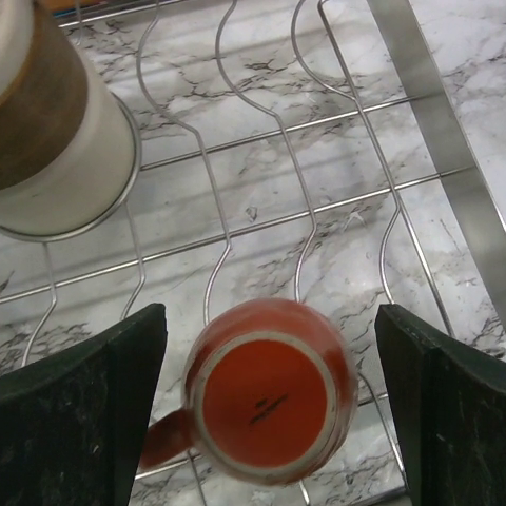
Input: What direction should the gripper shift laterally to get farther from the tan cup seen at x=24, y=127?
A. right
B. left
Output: A.
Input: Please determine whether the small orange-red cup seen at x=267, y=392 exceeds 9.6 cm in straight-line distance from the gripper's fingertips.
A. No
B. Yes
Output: A.
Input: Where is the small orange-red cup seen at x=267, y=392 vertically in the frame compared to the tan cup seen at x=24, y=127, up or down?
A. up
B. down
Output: B.
